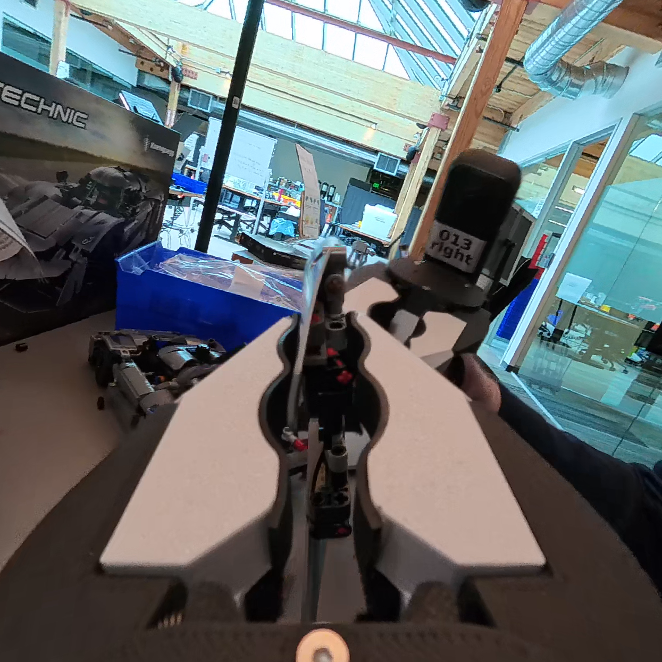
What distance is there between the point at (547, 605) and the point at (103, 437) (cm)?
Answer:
approximately 37.0 cm
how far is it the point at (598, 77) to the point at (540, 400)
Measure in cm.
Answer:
approximately 297.5 cm
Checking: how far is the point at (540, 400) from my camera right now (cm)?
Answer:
approximately 371.6 cm
